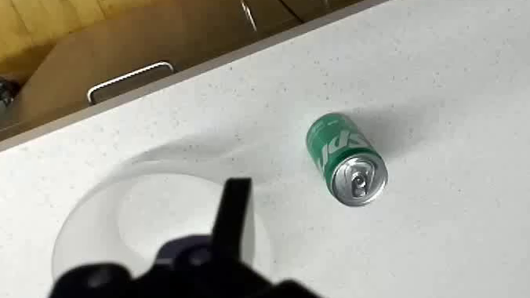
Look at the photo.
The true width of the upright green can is 56 mm.
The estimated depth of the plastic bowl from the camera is 601 mm.
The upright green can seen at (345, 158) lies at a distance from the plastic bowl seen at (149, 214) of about 226 mm.
